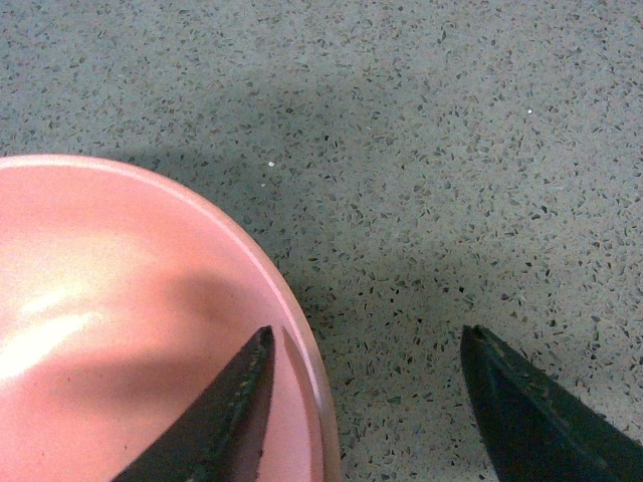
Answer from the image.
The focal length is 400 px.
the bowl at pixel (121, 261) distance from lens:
0.124 metres.
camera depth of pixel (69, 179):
0.097 metres.
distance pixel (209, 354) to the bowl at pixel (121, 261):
0.040 metres.
